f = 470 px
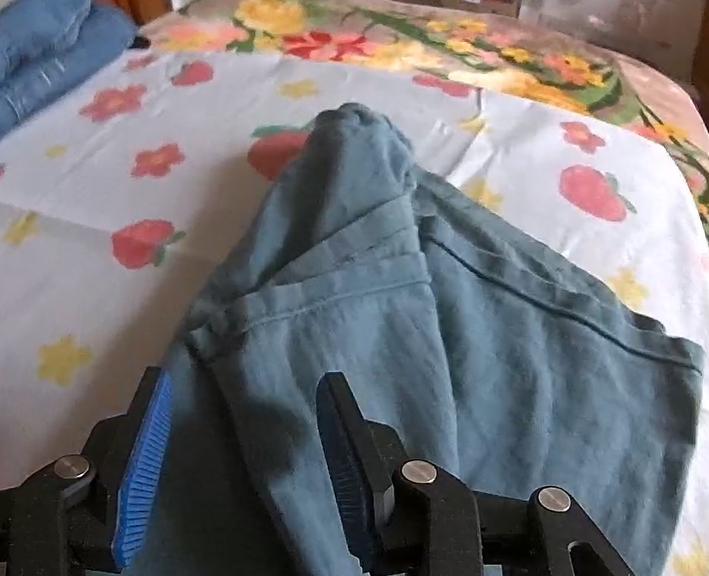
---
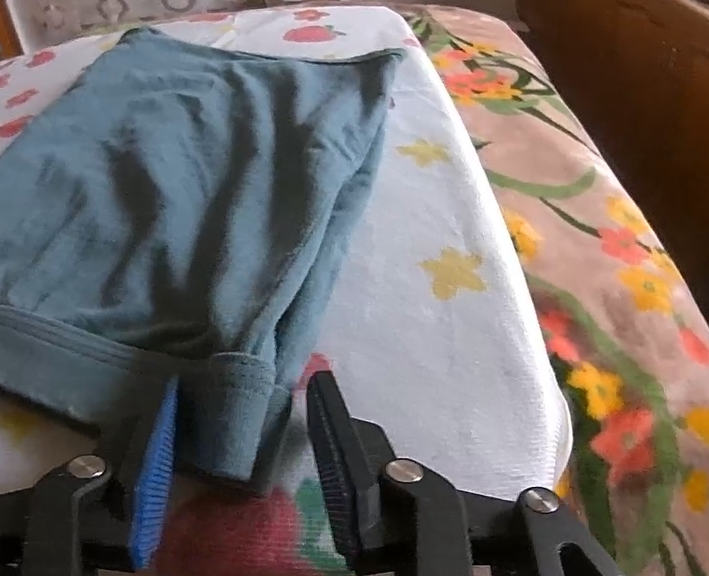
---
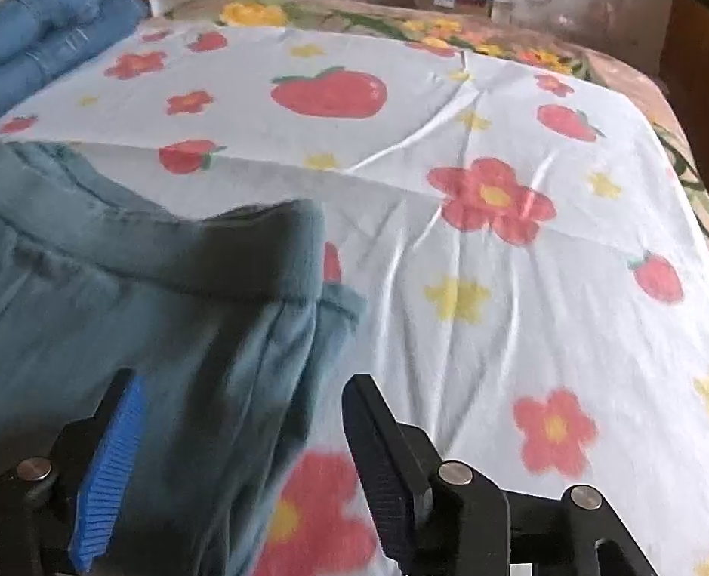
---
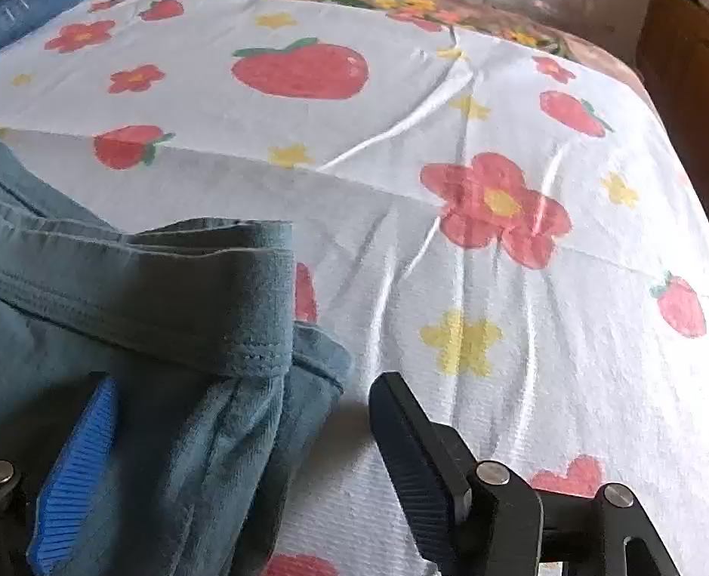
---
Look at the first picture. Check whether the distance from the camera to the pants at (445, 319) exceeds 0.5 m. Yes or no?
no
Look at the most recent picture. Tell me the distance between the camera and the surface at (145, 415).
0.099 m
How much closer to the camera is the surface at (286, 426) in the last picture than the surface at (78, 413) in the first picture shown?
0.047 m
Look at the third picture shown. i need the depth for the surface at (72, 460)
0.071 m
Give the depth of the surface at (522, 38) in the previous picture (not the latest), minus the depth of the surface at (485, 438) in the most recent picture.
1.008 m
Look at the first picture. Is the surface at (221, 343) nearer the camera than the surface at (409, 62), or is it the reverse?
the surface at (221, 343)
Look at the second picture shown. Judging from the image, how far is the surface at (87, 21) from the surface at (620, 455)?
2.474 m
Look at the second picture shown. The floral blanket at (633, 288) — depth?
0.508 m
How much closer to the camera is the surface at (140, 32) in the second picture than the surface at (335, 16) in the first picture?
0.787 m
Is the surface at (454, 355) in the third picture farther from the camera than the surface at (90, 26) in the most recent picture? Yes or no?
no
